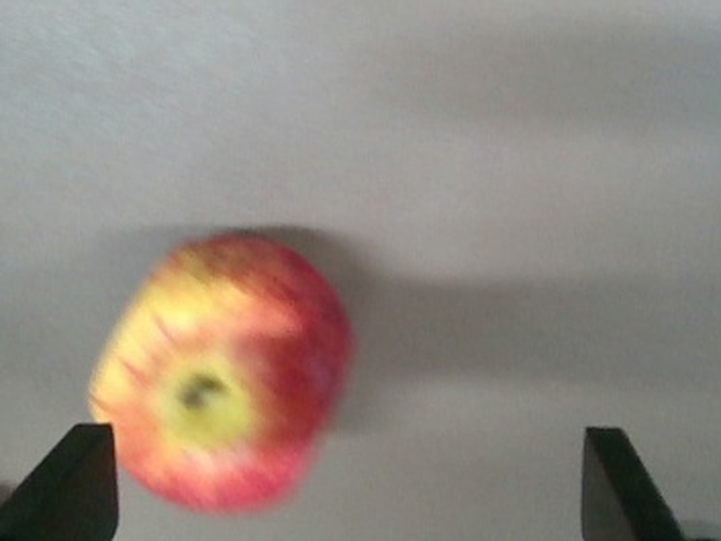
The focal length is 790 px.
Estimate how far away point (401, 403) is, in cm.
26.6
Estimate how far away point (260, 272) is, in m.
0.21
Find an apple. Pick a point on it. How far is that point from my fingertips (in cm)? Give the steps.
Where the fingertips would meet: pixel (349, 469), depth ≈ 16.4 cm
Apple: pixel (225, 370), depth ≈ 20.1 cm
Ahead = object depth − fingertip depth = 20.1 − 16.4 = 3.7 cm
Right of the fingertips ≈ -3.4 cm
Down from the fingertips ≈ -1.1 cm
Distance = √(ahead² + right² + down²) = √(3.7² + (-3.4)² + (-1.1)²) = 5.1 cm
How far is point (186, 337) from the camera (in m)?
0.20
